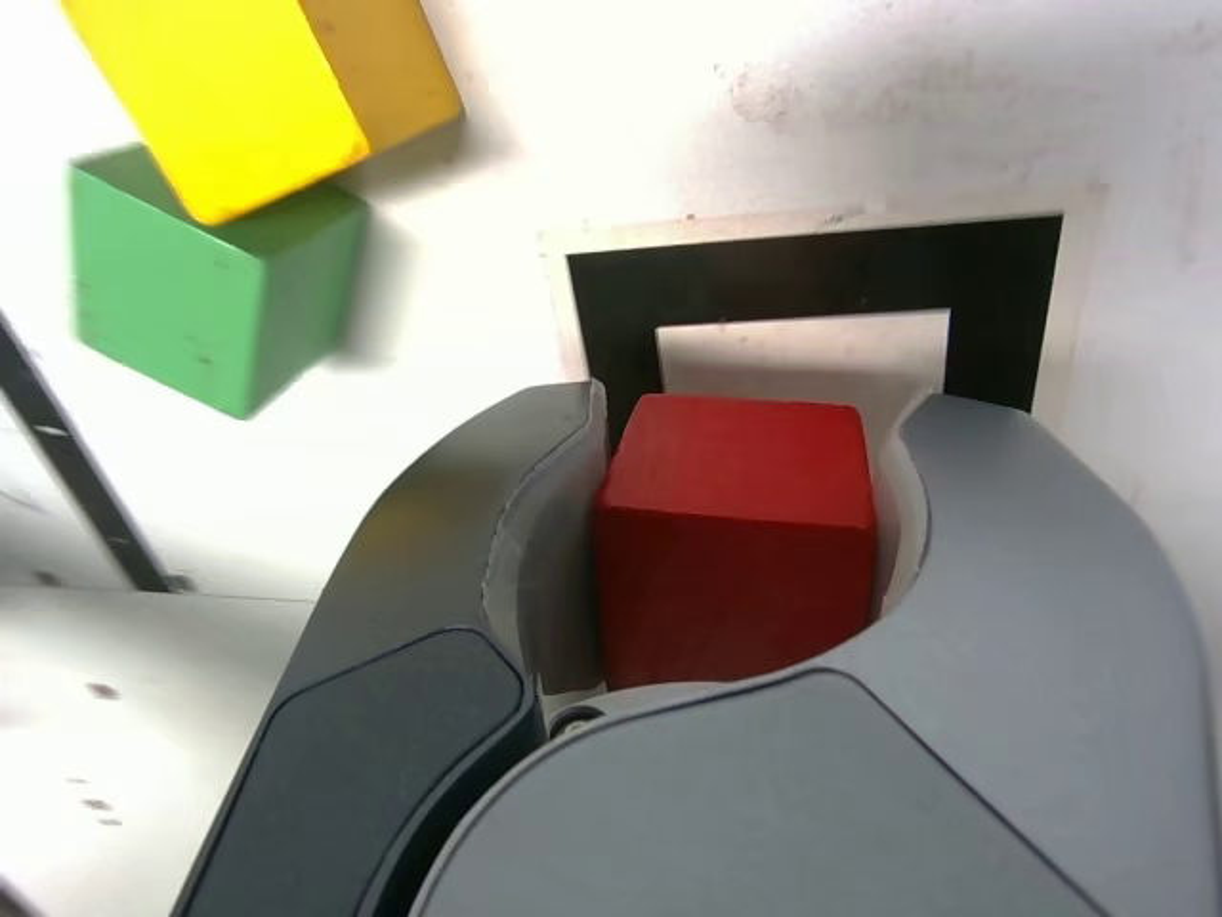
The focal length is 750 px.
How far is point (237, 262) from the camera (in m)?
0.139
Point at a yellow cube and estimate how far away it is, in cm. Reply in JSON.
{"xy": [252, 96], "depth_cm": 11.9}
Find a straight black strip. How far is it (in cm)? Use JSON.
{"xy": [96, 491], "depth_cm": 24.5}
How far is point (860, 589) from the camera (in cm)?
10.7
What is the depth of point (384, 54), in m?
0.128
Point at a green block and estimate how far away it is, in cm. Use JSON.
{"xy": [214, 310], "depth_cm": 14.6}
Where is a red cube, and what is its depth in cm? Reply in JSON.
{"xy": [749, 606], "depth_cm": 11.1}
